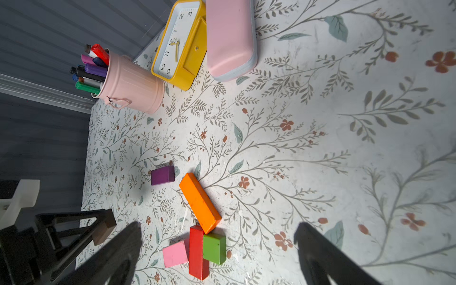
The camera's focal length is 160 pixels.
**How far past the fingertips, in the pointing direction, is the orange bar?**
117 mm

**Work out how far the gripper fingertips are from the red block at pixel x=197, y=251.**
178 mm

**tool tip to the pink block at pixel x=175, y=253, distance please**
220 mm

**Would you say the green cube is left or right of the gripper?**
left

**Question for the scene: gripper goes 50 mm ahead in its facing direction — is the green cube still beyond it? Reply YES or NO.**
YES

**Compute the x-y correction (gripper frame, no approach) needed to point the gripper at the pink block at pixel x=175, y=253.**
76 mm left / 184 mm down

